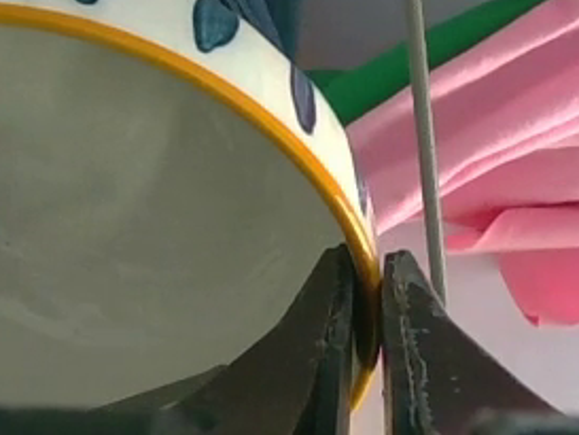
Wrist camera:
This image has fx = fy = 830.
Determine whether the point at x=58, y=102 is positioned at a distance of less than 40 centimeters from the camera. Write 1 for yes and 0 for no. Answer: 1
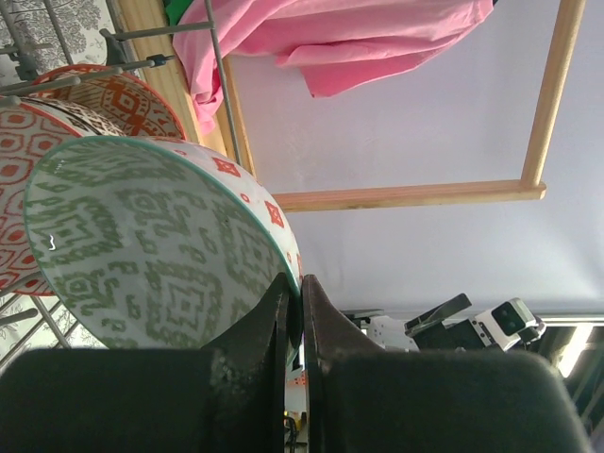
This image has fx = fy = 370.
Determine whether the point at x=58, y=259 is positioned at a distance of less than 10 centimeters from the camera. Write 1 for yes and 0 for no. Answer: 0
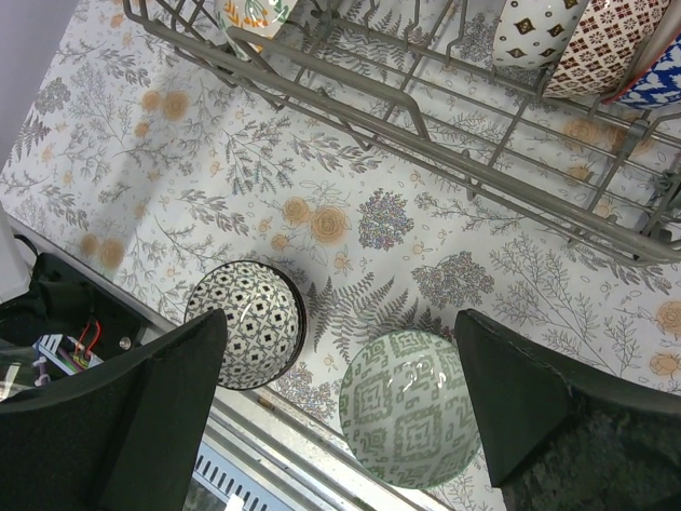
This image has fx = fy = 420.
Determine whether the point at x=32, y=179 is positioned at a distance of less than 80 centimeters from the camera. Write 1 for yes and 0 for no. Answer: 1
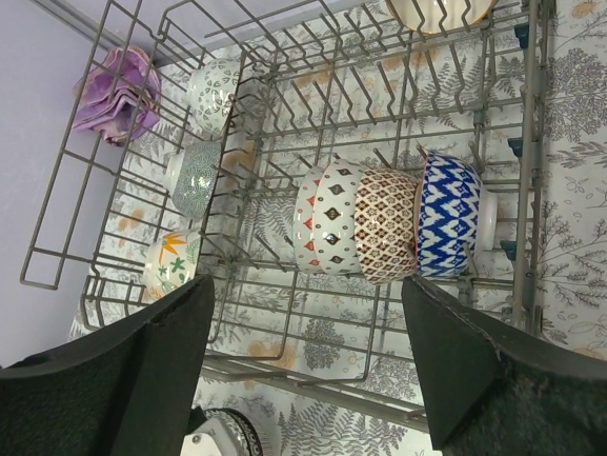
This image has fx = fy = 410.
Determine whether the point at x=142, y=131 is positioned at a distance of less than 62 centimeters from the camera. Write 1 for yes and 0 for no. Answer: 0
